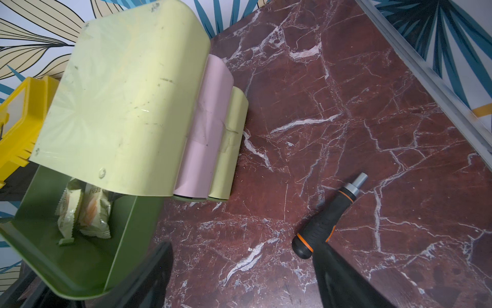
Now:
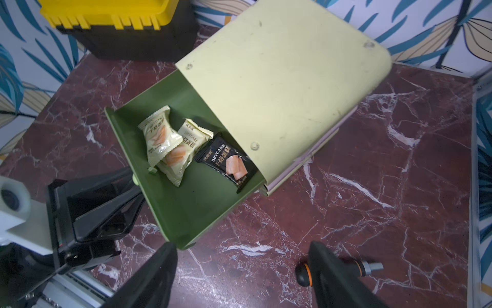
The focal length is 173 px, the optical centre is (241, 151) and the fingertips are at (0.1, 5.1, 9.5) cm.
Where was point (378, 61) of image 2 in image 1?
[168, 11]
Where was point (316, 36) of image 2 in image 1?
[116, 37]
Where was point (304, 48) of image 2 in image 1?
[111, 55]
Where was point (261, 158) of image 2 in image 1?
[112, 179]
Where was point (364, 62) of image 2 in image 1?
[157, 22]
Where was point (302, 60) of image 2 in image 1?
[113, 65]
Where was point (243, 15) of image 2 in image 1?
[64, 73]
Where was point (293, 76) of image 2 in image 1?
[111, 83]
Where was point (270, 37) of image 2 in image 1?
[86, 70]
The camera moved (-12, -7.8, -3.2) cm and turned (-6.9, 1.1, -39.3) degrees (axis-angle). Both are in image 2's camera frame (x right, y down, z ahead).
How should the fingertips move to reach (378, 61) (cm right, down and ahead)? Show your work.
In image 1: (168, 11)
Lens distortion: small
Without the rotation = (168, 11) rotated by (6.9, -1.1, 39.3) degrees = (282, -46)
Disparity in y = -46 − 61 = -107 px
Pixels from centre = -46 − 151 = -197 px
Depth = (focal length × move down − pixels from centre × move ahead) / disparity = (173 × (-7.8) − (-197) × (-3.2)) / (-107) = (-1349.4 − 630.4) / (-107) = -1979.8 / (-107) = 18.5 cm
Right of the camera ≈ 14.7 cm
Down from the camera ≈ -9.0 cm
From the fingertips = (right, down, depth) − fingertips = (14.7, -9.0, 18.5) − (0.1, 5.1, 9.5) = (14.6, -14.1, 9.0) cm
Between the fingers? no
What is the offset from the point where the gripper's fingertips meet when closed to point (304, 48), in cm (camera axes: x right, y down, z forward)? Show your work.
In image 1: (111, 55)
Lens distortion: small
Without the rotation = (111, 55) rotated by (6.9, -1.1, 39.3) degrees = (201, -46)
Disparity in x = 201 − 304 = -103 px
Pixels from centre = 201 − 241 = -40 px
Depth = (focal length × move right − pixels from centre × move ahead) / disparity = (173 × (-12) − (-40) × (-3.2)) / (-103) = (-2076 − 128) / (-103) = -2204 / (-103) = 21.4 cm
Right of the camera ≈ 7.7 cm
Down from the camera ≈ -11.8 cm
From the fingertips = (right, down, depth) − fingertips = (7.7, -11.8, 21.4) − (0.1, 5.1, 9.5) = (7.6, -16.9, 11.9) cm
Between the fingers? no
